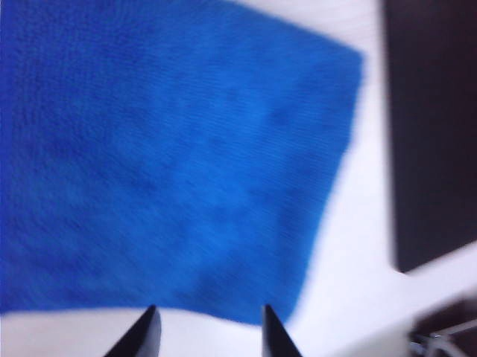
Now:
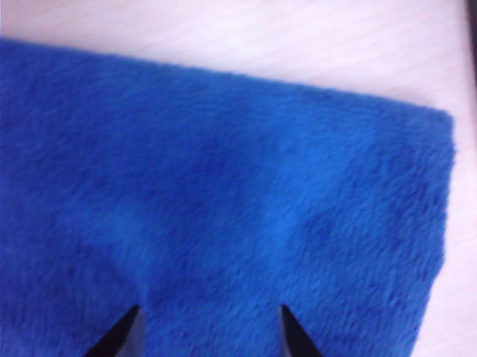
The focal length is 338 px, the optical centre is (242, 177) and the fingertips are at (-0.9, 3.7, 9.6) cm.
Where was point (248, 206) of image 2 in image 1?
[240, 95]
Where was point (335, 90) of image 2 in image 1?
[297, 25]
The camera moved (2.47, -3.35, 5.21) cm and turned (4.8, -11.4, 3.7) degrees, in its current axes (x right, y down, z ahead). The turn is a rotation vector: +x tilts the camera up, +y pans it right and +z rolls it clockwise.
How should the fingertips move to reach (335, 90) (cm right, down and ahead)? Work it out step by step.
In image 1: (297, 25)
Lens distortion: small
Corrected for the turn = (297, 25) rotated by (-4.8, 11.4, -3.7) degrees = (357, 46)
Parallax in y = 46 − 90 = -44 px
Pixels from centre = 46 − 177 = -131 px
Depth = (focal length × move down − pixels from centre × move ahead) / parallax = (338 × (-3.35) − (-131) × 5.21) / (-44) = (-1132.3 − (-682.51)) / (-44) = -449.79 / (-44) = 10.2 cm
Right of the camera = (x − centre x) × depth / focal length = (335 − 242) × 10.2 / 338 = 2.8 cm
Down from the camera = (y − centre y) × depth / focal length = (90 − 177) × 10.2 / 338 = -2.6 cm
From the fingertips = (right, down, depth) − fingertips = (2.8, -2.6, 10.2) − (-0.9, 3.7, 9.6) = (3.7, -6.3, 0.6) cm
Between the fingers? no
